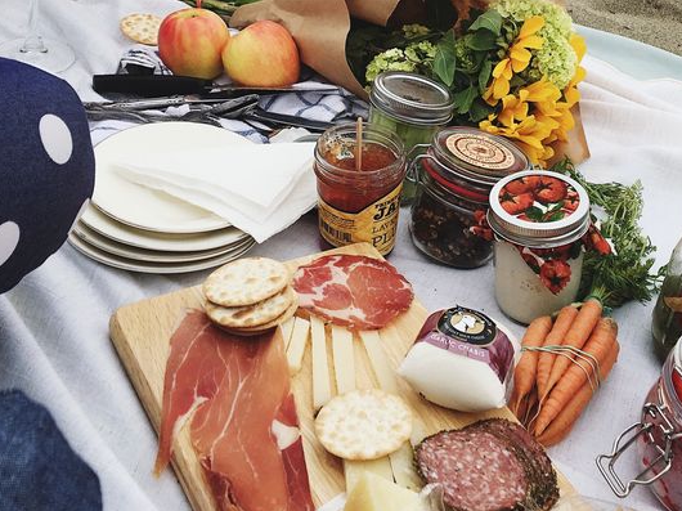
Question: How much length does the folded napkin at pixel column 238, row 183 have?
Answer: Roughly 156 mm.

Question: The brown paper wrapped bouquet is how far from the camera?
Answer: 1106 mm or so.

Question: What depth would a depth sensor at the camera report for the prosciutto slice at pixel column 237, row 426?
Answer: It's about 776 mm away.

